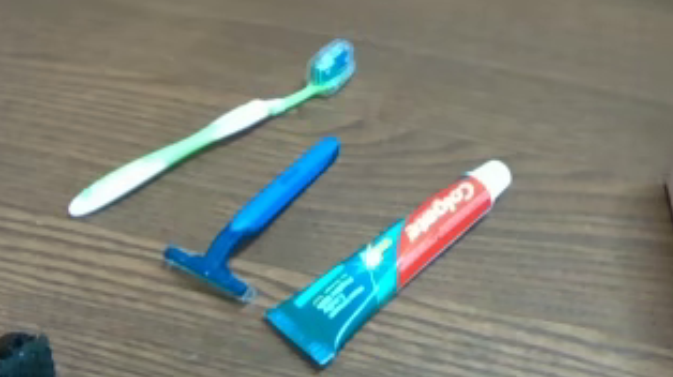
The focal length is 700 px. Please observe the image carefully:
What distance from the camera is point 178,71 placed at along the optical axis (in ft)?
1.388

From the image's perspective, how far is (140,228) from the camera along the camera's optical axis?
1.065 feet

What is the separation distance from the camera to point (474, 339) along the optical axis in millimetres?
296

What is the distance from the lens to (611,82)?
466mm

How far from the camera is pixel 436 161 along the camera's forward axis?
1.254ft

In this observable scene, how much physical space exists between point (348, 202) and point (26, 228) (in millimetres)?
147

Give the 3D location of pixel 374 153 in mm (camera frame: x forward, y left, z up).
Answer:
(384, -21, 20)

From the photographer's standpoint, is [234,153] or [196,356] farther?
[234,153]

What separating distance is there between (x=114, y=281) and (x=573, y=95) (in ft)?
1.007

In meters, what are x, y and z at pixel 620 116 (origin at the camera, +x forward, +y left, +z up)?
(0.435, -0.183, 0.046)

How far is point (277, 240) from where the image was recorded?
1.073 ft

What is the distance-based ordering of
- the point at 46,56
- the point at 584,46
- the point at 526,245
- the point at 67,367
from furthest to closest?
the point at 584,46, the point at 46,56, the point at 526,245, the point at 67,367

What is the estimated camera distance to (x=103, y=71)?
41.5cm

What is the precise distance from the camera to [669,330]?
30.9cm

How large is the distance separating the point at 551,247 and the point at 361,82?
0.162 meters

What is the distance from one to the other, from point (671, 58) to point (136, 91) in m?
0.383

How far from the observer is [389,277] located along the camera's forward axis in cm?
30.1

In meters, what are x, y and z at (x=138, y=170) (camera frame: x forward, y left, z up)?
(0.344, 0.095, 0.009)

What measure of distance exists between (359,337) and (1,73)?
26.3cm

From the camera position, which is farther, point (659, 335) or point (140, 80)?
point (140, 80)

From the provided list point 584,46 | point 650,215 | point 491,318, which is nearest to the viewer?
point 491,318

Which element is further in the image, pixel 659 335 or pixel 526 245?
pixel 526 245

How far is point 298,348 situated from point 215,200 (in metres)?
0.094
